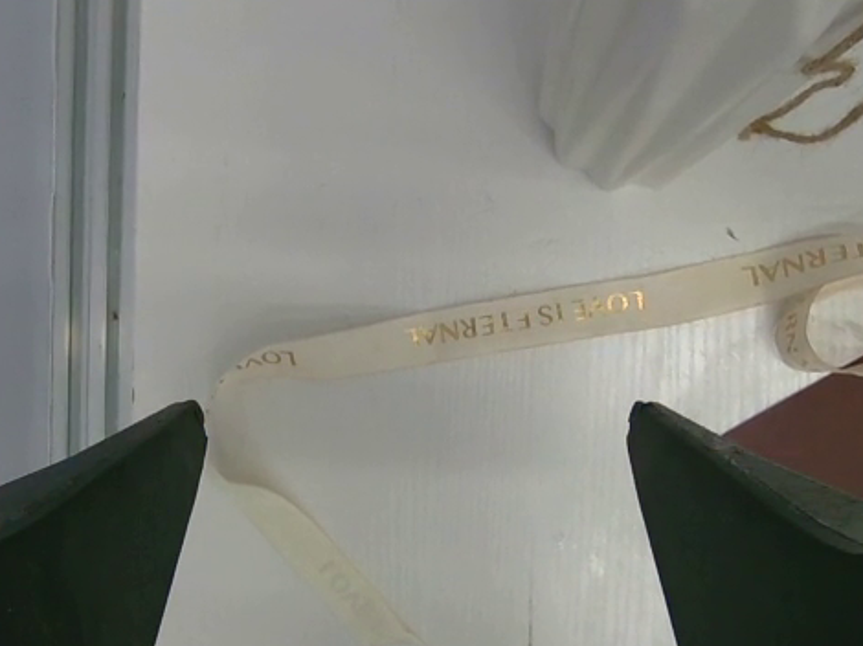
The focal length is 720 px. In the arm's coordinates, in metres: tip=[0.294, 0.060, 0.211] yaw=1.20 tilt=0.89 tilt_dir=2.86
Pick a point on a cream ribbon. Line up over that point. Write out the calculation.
Cream ribbon: at (790, 274)
Spot straight below the gripper: (463, 371)
Error right in the image ~ 0.151 m
Error up in the image ~ 0.046 m
Image right, in the arm's axes = (cos(yaw), sin(yaw)) = (cos(1.20), sin(1.20)) = (0.362, 0.932)
Image up, in the arm's axes = (-sin(yaw), cos(yaw)) = (-0.932, 0.362)
Move = error right * image right + error up * image up = 0.151 * (0.362, 0.932) + 0.046 * (-0.932, 0.362) = (0.012, 0.157) m
Goal = tip + move = (0.294, 0.060) + (0.012, 0.157) = (0.306, 0.217) m
Distance to move = sqrt(0.012**2 + 0.157**2) = 0.157 m
Lined up to begin with (within 0.02 m)? 0.157 >= 0.02, so no
